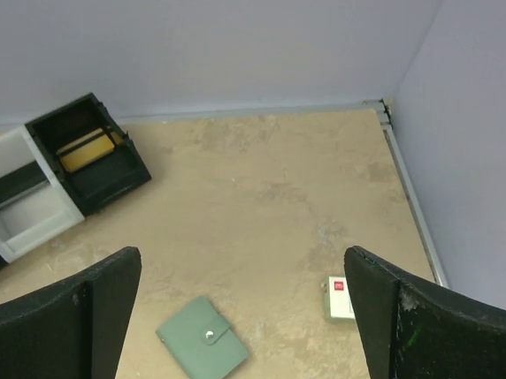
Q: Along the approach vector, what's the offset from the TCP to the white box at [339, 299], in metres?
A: 0.123 metres
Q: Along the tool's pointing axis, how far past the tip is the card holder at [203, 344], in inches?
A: 2.9 inches
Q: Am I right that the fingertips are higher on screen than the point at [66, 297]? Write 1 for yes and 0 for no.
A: 1
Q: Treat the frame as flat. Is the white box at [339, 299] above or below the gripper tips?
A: Below
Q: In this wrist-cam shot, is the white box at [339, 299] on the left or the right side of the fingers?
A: Right
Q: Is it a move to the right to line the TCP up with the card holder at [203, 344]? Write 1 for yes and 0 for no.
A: 0
